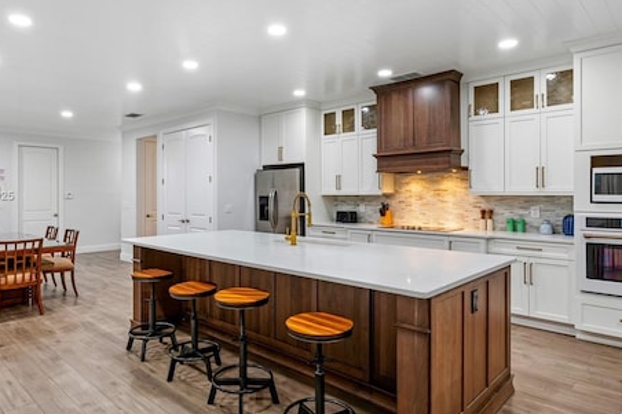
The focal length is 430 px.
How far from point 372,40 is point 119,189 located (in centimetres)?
770

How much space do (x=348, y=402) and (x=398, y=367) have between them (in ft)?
2.60

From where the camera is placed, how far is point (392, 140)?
5160 mm

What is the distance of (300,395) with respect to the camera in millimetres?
2778

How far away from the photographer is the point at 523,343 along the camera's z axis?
394cm

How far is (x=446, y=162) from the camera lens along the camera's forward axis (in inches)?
188

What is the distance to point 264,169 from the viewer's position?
21.3 feet

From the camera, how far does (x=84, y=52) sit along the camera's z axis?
12.5 ft

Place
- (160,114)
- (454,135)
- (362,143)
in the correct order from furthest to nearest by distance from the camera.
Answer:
(160,114) > (362,143) > (454,135)

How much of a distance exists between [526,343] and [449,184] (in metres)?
2.01

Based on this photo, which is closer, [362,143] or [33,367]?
[33,367]

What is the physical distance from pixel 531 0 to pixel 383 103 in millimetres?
2286

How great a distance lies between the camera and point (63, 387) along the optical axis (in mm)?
2817

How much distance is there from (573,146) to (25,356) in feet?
16.8

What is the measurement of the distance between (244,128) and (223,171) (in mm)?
777

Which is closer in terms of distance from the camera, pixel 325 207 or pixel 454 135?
pixel 454 135

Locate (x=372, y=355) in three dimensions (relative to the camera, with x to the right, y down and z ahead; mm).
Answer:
(362, 899, 2666)

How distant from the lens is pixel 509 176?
462cm

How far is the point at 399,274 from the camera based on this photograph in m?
2.25

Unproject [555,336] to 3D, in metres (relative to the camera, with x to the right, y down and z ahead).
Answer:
(2.21, 1.18, 4.14)

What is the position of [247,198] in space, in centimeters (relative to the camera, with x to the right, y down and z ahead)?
(-99, -13, 646)

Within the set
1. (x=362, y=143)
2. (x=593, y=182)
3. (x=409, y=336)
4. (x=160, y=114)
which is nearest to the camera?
(x=409, y=336)

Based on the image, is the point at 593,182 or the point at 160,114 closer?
the point at 593,182
